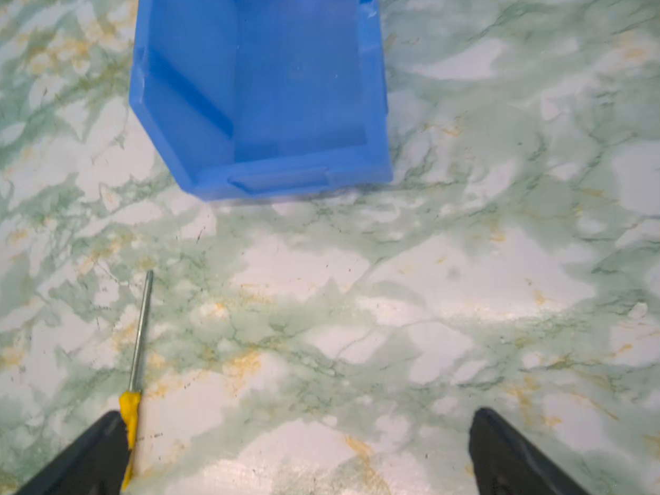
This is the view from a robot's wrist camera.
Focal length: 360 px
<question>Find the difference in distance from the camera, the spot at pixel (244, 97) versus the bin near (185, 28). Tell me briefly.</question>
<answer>2.2 inches.</answer>
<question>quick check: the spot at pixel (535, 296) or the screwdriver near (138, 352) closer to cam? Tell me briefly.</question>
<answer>the spot at pixel (535, 296)</answer>
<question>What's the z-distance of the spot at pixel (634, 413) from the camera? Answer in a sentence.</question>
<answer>I'd say 8.8 inches.</answer>
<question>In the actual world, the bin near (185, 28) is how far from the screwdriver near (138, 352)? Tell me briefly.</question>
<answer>Straight line: 9.8 inches.</answer>
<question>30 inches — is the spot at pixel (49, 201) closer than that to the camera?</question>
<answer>Yes.</answer>
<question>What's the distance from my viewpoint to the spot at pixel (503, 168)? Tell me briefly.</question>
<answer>10.1 inches.</answer>
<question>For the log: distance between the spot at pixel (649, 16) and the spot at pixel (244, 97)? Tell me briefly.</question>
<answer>Somewhere around 11.5 inches.</answer>
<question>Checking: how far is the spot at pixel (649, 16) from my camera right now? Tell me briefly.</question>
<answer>Somewhere near 9.9 inches.</answer>
